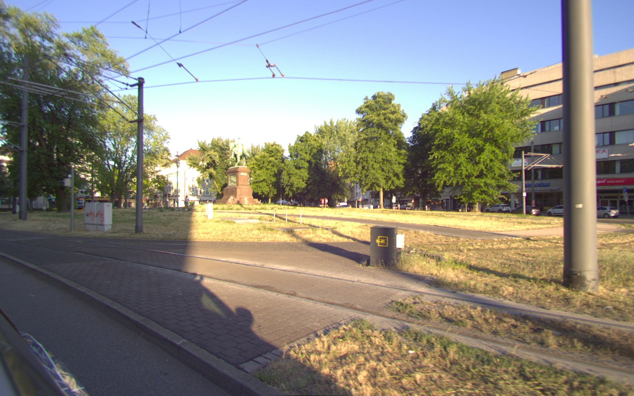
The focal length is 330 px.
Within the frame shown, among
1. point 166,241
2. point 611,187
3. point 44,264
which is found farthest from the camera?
point 611,187

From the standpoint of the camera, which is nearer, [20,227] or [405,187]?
[20,227]

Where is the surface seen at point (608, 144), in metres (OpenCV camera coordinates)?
(41.37, -7.14, 46.05)

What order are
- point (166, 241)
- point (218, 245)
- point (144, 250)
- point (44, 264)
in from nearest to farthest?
point (44, 264) < point (144, 250) < point (218, 245) < point (166, 241)

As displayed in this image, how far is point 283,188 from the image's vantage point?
70.2 meters

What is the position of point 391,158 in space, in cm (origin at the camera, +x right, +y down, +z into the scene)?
(1076, -508, 4457)

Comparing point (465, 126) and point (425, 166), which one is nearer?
point (465, 126)

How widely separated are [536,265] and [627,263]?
1.58m

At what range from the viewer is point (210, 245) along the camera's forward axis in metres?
11.8

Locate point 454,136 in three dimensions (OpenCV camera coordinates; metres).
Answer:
(16.91, -6.98, 39.22)

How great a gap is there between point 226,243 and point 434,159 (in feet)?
122

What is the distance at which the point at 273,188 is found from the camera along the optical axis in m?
71.9

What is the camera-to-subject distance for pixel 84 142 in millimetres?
35563

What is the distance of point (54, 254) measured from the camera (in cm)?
973

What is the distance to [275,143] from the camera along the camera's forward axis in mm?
73219

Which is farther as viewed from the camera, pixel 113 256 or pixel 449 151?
pixel 449 151

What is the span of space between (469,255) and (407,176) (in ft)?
135

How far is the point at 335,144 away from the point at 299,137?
26.3 ft

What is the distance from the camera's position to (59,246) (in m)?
12.1

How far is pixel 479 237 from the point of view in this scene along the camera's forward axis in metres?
13.6

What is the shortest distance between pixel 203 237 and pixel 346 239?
594cm

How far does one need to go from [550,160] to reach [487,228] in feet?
155

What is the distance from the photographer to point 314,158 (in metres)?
63.4
